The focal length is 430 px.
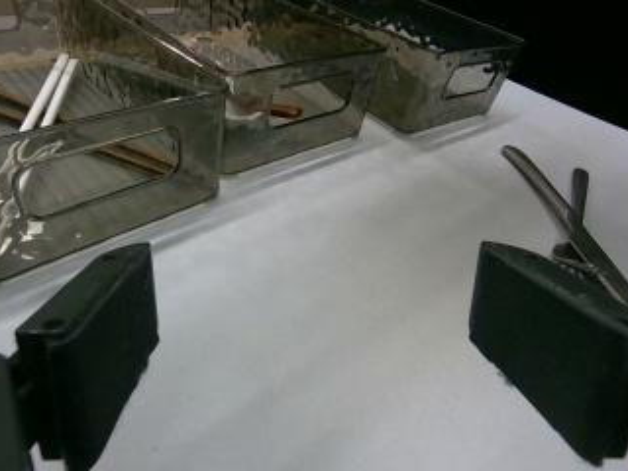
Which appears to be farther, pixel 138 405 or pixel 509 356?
pixel 138 405

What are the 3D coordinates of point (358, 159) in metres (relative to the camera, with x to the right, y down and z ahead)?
(0.035, -0.062, 0.354)

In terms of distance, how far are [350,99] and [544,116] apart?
11.44 inches

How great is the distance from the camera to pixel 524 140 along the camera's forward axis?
0.449 metres

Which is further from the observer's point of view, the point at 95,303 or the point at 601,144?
the point at 601,144

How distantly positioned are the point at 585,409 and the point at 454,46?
49.3 centimetres

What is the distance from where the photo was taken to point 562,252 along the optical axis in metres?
0.305

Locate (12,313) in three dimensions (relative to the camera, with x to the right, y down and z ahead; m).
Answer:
(-0.142, 0.037, 0.188)

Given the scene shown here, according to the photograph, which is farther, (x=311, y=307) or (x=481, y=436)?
(x=311, y=307)

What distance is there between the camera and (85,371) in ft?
0.203

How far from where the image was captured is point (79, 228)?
0.213 m

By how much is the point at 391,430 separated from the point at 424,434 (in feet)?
0.049

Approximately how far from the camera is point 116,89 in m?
0.334

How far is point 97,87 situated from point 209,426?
1.034ft

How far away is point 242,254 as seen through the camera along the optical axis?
0.815 ft

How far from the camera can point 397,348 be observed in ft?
0.728

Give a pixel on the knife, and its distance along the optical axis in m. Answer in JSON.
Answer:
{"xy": [554, 197], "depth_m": 0.355}

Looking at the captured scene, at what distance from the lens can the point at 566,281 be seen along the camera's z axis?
8.1 centimetres
